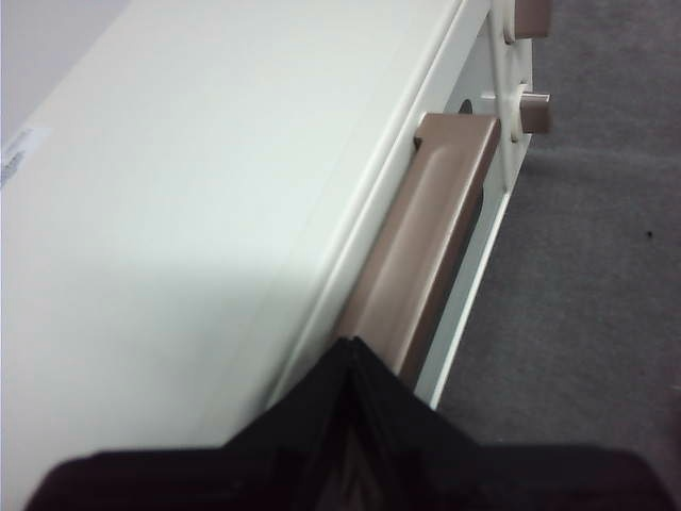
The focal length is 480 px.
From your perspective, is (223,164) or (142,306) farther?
(223,164)

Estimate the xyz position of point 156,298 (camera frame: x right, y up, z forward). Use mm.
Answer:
(-63, -14, 158)

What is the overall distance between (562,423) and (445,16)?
0.227 metres

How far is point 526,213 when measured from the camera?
1.167 feet

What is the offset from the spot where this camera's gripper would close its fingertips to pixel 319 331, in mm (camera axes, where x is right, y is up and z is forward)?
(-9, 8, 16)

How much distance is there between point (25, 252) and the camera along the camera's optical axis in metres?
0.192

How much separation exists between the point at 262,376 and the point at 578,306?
24.6 cm

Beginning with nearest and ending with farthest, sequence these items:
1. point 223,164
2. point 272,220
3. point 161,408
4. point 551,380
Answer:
point 161,408 → point 272,220 → point 223,164 → point 551,380

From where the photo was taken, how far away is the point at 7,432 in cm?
15.2

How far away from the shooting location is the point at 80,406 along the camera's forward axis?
148 millimetres

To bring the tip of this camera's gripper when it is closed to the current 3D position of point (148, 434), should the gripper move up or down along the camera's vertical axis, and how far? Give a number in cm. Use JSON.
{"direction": "down", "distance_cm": 2.0}

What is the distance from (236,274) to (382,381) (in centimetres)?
6.9

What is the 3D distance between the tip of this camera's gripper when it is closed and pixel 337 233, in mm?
44

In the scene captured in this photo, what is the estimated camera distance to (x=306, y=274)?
143mm

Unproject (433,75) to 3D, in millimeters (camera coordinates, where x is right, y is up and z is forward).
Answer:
(31, 65, 175)

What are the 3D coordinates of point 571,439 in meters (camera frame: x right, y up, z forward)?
(0.126, -0.103, 0.273)

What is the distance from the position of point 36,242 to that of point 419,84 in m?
0.161

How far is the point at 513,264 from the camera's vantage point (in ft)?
1.110

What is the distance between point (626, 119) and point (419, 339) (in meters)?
0.325

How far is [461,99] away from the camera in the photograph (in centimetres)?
20.8

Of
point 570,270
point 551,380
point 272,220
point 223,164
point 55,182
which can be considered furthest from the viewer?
point 570,270

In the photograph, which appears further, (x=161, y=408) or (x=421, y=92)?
(x=421, y=92)

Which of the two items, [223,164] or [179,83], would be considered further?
[179,83]

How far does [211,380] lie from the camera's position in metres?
0.136

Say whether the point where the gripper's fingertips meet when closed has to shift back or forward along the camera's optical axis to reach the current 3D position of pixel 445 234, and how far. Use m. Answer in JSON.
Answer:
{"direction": "forward", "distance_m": 0.024}

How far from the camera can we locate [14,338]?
0.171 m

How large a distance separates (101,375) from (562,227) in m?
0.301
